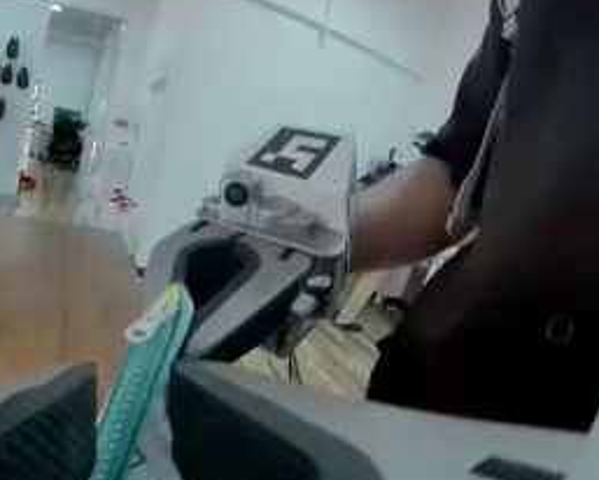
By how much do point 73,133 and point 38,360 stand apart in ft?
20.35

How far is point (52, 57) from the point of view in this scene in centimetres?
442.3

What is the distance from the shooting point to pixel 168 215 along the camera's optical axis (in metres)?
2.35

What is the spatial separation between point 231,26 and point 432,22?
7.084 ft

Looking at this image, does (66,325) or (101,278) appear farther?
(101,278)

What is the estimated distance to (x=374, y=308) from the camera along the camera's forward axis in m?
3.59

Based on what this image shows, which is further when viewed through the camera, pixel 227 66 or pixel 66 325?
pixel 227 66

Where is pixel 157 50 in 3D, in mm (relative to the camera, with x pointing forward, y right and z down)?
(2810, -1198, -1797)

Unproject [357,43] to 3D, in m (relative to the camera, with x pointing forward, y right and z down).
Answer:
(2.819, 0.580, -1.570)

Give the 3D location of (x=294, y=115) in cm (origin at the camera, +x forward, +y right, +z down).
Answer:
(268.6, 0.4, -93.9)

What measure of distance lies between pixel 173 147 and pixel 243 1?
3.882ft

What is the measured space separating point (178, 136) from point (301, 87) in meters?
1.06

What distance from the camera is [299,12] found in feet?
7.99

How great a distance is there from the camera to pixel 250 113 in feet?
8.09

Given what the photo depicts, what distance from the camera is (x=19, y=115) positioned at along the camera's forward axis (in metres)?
2.79

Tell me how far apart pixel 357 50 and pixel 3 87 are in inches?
142.87

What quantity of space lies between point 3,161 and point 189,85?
2.59m

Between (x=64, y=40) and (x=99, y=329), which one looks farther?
(x=64, y=40)

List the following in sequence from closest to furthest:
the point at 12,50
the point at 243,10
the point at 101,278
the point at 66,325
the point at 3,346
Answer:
the point at 3,346
the point at 66,325
the point at 101,278
the point at 243,10
the point at 12,50

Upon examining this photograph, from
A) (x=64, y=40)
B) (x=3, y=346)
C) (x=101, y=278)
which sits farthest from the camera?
(x=64, y=40)

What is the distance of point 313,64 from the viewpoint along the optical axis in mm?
2651

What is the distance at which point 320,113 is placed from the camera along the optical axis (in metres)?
2.81

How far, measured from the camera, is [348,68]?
112.34 inches
